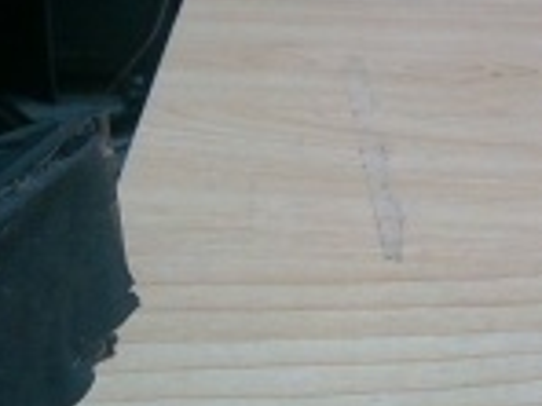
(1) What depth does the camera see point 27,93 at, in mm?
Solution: About 1398 mm.
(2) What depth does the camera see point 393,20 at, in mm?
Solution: About 396 mm.
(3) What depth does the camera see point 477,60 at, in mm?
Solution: About 359 mm.
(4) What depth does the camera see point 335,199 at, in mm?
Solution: About 266 mm.
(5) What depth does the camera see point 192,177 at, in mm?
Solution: About 279 mm.
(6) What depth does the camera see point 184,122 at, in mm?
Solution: About 310 mm.
